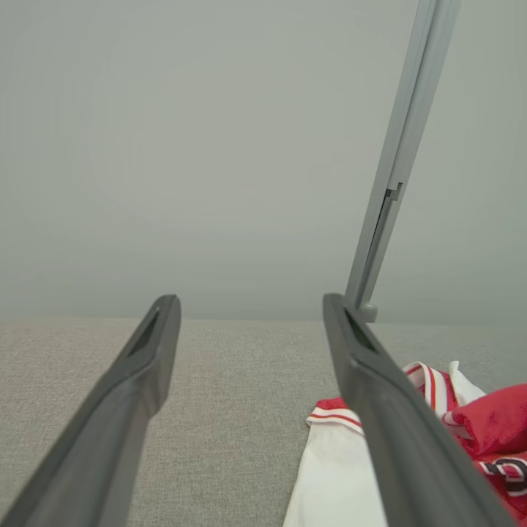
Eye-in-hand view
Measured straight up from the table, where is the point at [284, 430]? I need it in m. Approx. 0.000 metres
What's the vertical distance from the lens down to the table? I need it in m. Approx. 0.222 metres
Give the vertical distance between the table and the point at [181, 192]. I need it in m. Approx. 0.095 metres
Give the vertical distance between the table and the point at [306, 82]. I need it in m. Approx. 0.281 metres
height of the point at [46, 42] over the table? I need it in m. Approx. 0.307 metres
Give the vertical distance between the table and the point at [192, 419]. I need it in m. Approx. 0.000 metres
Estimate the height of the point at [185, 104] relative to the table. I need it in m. Approx. 0.235 metres
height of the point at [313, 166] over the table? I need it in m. Approx. 0.150 metres
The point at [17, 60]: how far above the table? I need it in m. Approx. 0.281 metres
